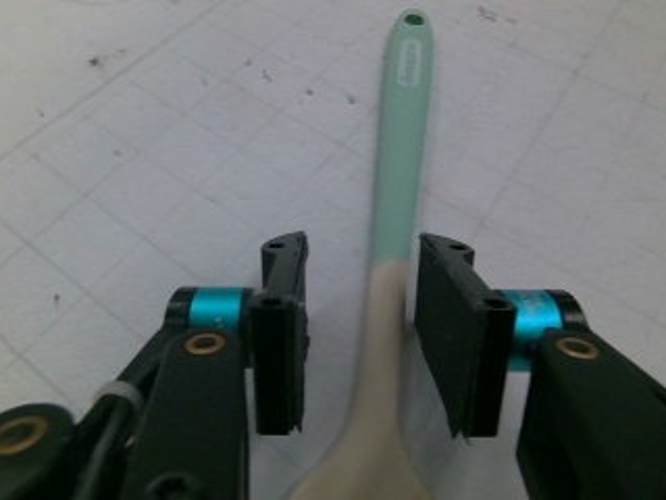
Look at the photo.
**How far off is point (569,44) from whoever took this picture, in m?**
Approximately 0.171 m

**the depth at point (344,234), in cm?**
Approximately 12.5 cm

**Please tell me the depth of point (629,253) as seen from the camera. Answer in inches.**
Approximately 5.0 in

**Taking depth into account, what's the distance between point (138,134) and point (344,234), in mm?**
Approximately 73 mm

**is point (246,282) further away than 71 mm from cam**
Yes

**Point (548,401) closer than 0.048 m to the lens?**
No

